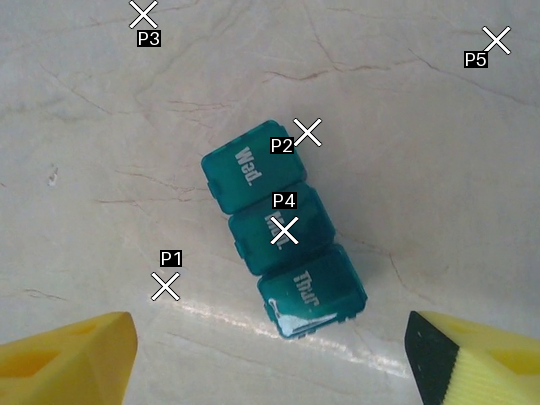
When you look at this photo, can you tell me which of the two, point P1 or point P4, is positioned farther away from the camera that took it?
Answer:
Point P1 is farther.
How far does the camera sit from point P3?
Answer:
17.6 cm.
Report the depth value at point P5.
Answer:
I'd say 13.5 cm.
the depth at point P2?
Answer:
Roughly 15.5 cm.
